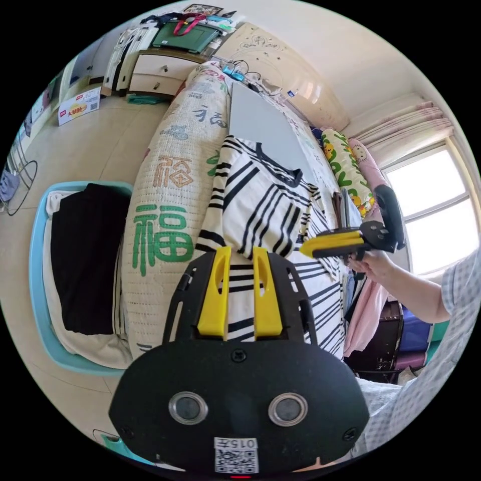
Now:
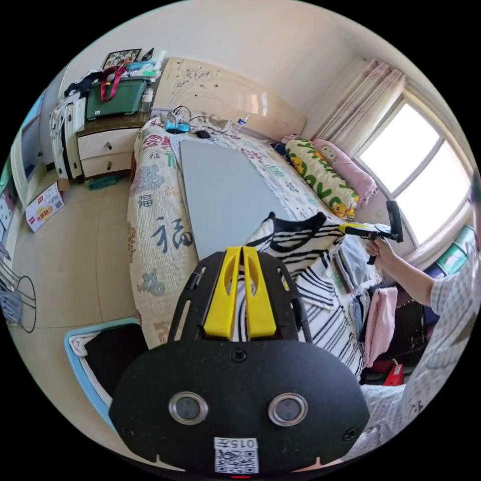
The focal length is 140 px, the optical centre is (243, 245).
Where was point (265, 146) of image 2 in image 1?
[304, 124]
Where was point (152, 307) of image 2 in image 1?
[167, 145]
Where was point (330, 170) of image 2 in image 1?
[356, 166]
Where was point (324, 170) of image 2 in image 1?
[351, 164]
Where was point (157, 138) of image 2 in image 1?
[214, 73]
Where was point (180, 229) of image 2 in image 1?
[219, 118]
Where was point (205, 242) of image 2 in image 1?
[238, 131]
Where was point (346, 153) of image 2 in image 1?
[376, 161]
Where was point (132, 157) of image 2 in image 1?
[181, 84]
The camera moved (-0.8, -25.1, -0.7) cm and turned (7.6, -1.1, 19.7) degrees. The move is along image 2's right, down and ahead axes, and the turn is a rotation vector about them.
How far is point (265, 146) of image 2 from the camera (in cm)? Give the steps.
In image 1: (304, 124)
Lens distortion: too large to triangulate
Depth by eye ~ 127.5 cm
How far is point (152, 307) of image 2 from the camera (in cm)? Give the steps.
In image 1: (167, 145)
Lens distortion: too large to triangulate
Depth by eye ~ 25.6 cm
